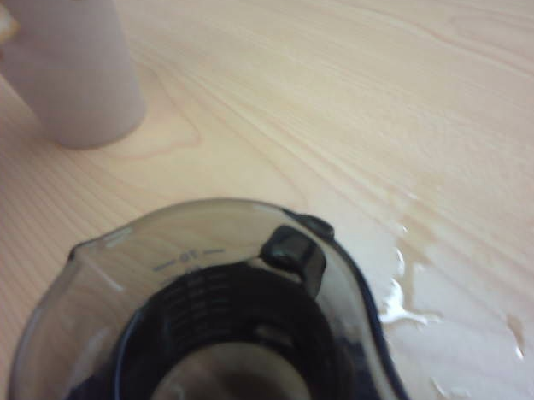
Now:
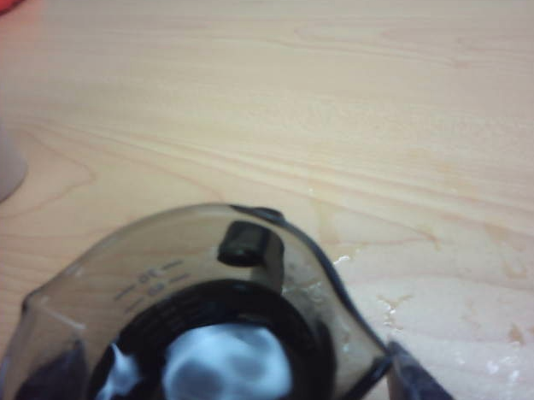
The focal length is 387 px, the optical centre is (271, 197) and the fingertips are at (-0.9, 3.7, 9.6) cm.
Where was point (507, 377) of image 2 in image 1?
out of view
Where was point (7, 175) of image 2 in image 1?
[126, 113]
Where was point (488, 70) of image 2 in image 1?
out of view
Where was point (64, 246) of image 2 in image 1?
[152, 203]
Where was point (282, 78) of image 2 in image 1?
[417, 79]
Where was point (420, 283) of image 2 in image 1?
[486, 385]
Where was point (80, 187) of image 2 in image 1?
[184, 148]
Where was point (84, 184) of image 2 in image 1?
[188, 145]
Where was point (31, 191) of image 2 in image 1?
[142, 138]
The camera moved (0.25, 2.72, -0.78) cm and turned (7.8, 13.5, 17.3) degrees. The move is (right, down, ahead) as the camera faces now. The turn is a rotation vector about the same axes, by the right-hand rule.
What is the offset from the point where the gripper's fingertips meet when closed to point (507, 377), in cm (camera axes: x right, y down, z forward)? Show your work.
Same point in image 1: out of view, so can't triangulate
Depth by eye ≈ 11.0 cm
Right of the camera = (x - centre x) · depth / focal length = (507 - 271) · 11.0 / 387 = 6.7 cm
Down from the camera = (y - centre y) · depth / focal length = (377 - 197) · 11.0 / 387 = 5.1 cm
Offset = (right, down, depth) - fingertips = (6.7, 5.1, 11.0) - (-0.9, 3.7, 9.6) = (7.6, 1.4, 1.4) cm
Would the fingertips close on that exact spot? no
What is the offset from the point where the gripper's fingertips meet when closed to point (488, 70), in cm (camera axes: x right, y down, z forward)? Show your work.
Same point in image 1: out of view, so can't triangulate
Depth by eye ≈ 22.7 cm
Right of the camera = (x - centre x) · depth / focal length = (488 - 271) · 22.7 / 387 = 12.7 cm
Down from the camera = (y - centre y) · depth / focal length = (70 - 197) · 22.7 / 387 = -7.4 cm
Offset = (right, down, depth) - fingertips = (12.7, -7.4, 22.7) - (-0.9, 3.7, 9.6) = (13.6, -11.1, 13.1) cm
Would the fingertips close on that exact spot? no
